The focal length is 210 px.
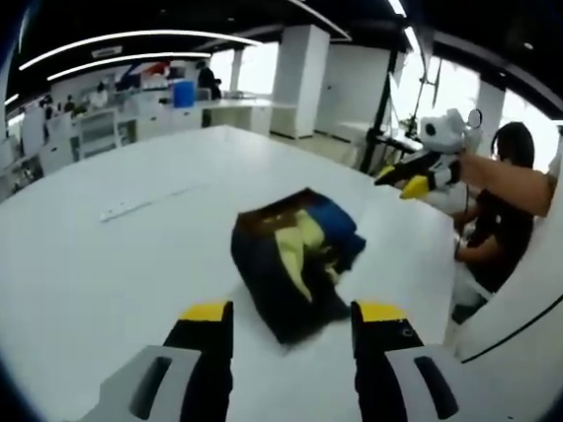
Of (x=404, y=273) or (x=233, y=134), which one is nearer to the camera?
(x=404, y=273)

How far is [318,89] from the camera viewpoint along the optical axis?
3.82 metres

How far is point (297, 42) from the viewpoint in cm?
311.6

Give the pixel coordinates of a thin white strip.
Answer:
(139, 204)

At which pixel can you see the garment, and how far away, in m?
[293,263], 0.209 m

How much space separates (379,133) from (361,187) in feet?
1.18

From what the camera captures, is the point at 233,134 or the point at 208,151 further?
the point at 233,134

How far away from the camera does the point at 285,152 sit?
76.1 cm

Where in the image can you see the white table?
(95, 278)

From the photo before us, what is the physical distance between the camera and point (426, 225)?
0.44m

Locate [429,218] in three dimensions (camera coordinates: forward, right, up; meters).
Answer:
(0.480, 0.410, -0.019)

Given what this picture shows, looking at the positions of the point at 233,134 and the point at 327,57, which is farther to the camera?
the point at 327,57

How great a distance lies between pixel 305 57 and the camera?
3170mm

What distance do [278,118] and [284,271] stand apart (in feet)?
13.88

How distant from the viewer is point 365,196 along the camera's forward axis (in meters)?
0.53

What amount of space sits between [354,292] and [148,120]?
2349 millimetres

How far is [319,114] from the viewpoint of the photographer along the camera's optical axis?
4.51 m

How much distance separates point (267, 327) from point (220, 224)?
20.7 cm

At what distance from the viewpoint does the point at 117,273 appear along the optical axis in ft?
0.75

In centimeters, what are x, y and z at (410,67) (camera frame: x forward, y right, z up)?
(289.1, 255.4, 294.8)
